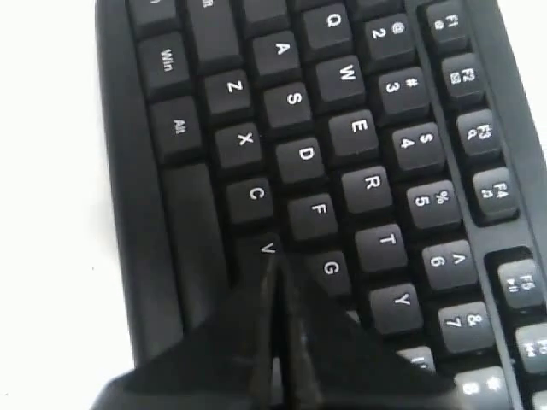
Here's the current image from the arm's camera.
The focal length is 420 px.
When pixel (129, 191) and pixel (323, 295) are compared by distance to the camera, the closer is pixel (323, 295).
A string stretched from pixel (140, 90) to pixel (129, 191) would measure 36 mm.
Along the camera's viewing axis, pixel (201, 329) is 75 mm out.
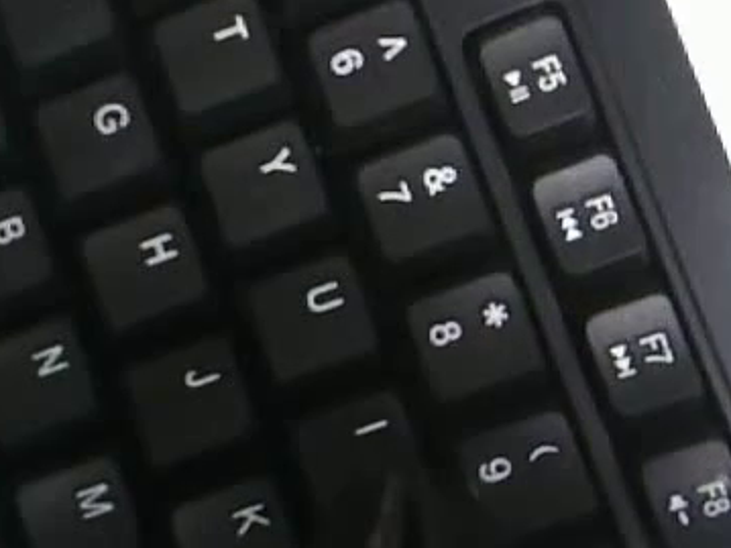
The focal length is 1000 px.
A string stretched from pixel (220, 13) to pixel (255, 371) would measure 48 mm.
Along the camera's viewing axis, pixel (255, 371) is 133 mm out.
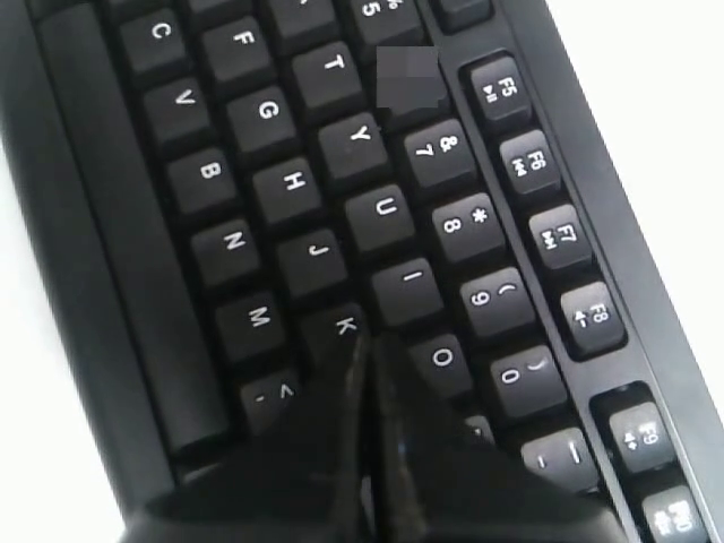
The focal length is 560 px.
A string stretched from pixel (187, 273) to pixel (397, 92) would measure 68 mm.
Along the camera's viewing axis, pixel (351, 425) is 79 mm out.
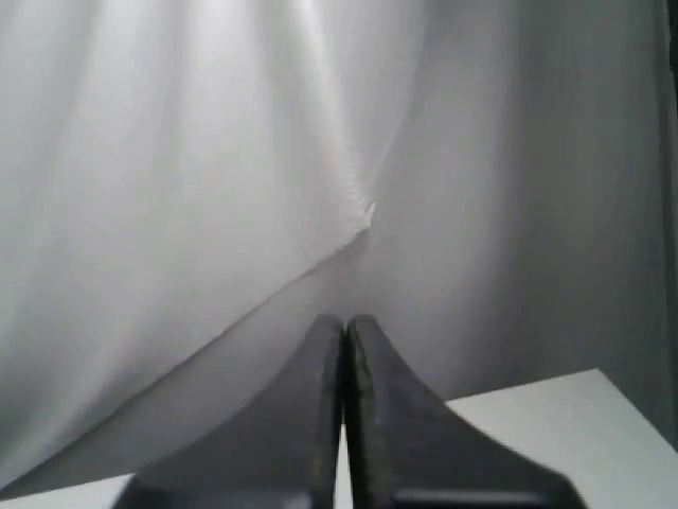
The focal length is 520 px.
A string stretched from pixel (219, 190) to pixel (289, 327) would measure 273 mm.
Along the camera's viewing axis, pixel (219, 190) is 817 mm out.
